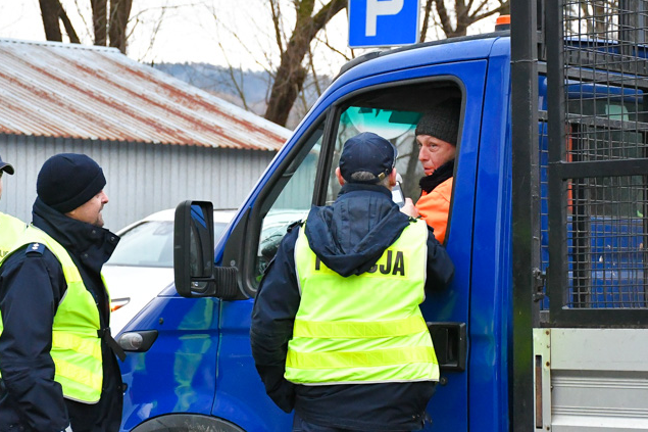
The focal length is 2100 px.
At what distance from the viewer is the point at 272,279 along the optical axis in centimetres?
652

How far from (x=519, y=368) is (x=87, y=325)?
1886 mm

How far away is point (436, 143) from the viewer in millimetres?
7020

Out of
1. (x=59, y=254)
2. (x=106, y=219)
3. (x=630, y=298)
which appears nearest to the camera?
(x=630, y=298)

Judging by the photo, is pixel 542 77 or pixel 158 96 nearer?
pixel 542 77

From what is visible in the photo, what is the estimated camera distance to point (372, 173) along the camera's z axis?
651cm

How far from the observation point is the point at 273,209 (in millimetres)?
7521

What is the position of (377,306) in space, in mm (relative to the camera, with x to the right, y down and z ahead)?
(159, 272, 6270)

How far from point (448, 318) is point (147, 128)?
29614 millimetres

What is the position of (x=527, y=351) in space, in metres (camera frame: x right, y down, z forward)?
(0.58, 0.39, 5.94)

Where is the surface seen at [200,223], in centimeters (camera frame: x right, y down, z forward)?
(-42, 2, 717)

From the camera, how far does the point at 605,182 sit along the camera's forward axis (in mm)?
5920

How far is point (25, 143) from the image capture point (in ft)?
107

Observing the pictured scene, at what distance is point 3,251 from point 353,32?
2349 mm

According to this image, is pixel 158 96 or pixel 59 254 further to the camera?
pixel 158 96

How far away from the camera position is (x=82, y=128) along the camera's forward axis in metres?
34.0

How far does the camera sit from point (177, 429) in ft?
24.8

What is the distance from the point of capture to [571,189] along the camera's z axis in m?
5.90

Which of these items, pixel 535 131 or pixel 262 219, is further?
pixel 262 219

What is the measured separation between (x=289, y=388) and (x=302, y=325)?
0.87 feet

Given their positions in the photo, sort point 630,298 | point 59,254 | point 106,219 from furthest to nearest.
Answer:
point 106,219 > point 59,254 > point 630,298

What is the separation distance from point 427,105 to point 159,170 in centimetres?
2821

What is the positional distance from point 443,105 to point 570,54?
110 cm
